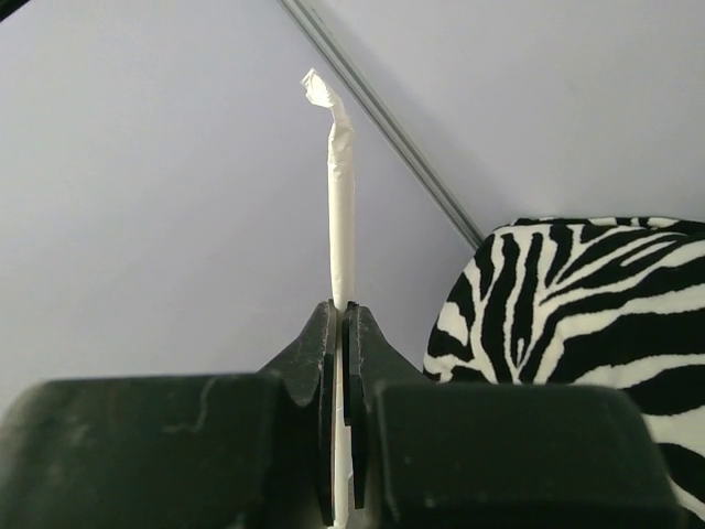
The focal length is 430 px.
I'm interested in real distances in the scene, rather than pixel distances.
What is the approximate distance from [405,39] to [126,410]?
726 millimetres

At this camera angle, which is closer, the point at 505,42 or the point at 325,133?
the point at 505,42

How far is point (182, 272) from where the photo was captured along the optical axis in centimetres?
75.3

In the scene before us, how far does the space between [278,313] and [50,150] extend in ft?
1.489

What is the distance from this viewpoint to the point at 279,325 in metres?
0.834

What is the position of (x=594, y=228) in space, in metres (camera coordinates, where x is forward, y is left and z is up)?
(0.625, -0.351, 0.052)

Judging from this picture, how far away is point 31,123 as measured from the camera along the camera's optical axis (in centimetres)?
64.2

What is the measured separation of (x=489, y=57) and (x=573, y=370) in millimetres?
414

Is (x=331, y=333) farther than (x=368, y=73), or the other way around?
(x=368, y=73)

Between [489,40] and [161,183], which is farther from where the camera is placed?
[161,183]

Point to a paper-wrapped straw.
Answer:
(343, 220)

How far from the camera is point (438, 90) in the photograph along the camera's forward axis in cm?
69.7

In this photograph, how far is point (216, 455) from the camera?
0.116ft

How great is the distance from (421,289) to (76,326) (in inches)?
25.69

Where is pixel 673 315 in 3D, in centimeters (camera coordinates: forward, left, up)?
(44.3, -33.2, -5.4)

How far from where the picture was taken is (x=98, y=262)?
70.1 cm

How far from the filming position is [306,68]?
784 mm

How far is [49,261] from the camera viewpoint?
675mm
